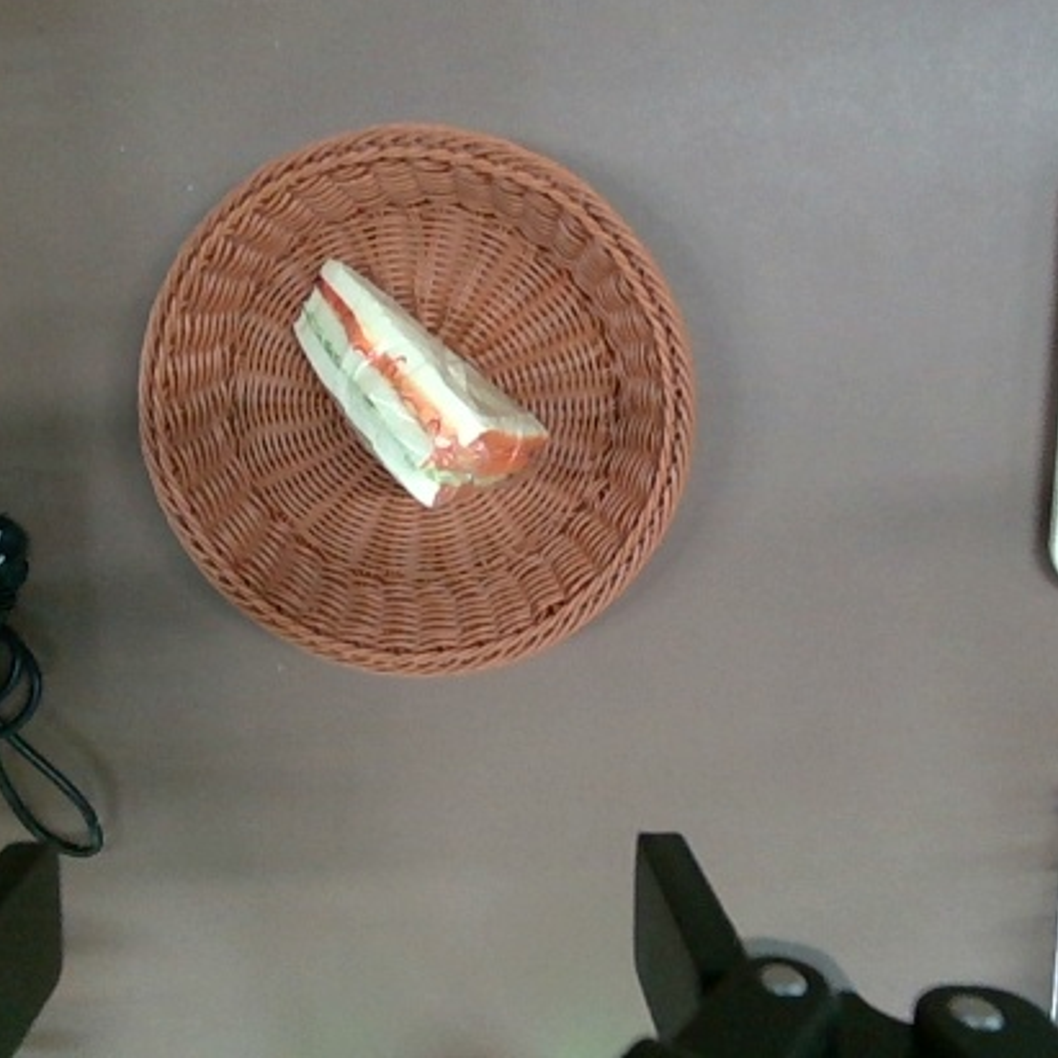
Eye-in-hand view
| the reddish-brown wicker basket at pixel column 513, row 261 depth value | 54.9 cm |
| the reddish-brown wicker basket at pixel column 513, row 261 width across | 29.0 cm |
